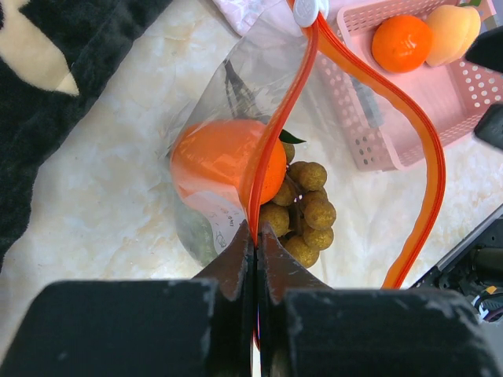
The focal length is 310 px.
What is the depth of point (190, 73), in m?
0.370
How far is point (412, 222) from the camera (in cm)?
47.6
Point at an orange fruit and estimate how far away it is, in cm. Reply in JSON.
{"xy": [402, 41], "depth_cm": 43.1}
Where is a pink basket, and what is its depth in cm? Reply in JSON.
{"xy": [457, 92], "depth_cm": 53.2}
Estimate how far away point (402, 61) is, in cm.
44.3
